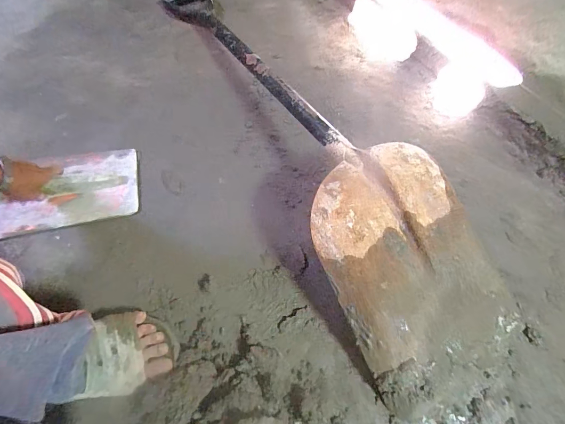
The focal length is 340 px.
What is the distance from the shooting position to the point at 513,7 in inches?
33.74

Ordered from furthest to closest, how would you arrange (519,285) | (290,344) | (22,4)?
(22,4) → (519,285) → (290,344)

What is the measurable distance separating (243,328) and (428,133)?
54.3 cm

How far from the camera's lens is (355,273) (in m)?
0.478

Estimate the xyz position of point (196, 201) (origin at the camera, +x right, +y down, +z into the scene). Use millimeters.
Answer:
(-168, -20, 647)

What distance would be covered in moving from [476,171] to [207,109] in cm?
57.6

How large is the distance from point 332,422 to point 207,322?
0.235 m

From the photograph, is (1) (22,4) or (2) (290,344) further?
(1) (22,4)

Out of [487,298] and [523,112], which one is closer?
[487,298]

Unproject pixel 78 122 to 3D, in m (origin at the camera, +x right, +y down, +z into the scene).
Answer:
(-0.422, -0.184, 0.674)

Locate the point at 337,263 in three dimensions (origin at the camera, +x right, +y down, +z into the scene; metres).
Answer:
(0.077, 0.073, 0.480)

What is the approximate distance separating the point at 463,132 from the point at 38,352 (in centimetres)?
79.2

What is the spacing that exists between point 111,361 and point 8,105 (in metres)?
0.559

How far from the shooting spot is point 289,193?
64.9 cm

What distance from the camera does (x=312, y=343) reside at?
54.7cm

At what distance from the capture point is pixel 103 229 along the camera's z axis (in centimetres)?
60.3

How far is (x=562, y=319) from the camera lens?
588mm

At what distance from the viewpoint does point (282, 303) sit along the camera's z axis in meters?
0.571

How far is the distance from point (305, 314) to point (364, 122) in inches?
16.60

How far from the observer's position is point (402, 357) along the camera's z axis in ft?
1.602

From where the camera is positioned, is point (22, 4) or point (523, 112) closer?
point (523, 112)

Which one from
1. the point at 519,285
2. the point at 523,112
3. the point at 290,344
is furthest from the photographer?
the point at 523,112

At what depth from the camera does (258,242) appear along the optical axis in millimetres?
614
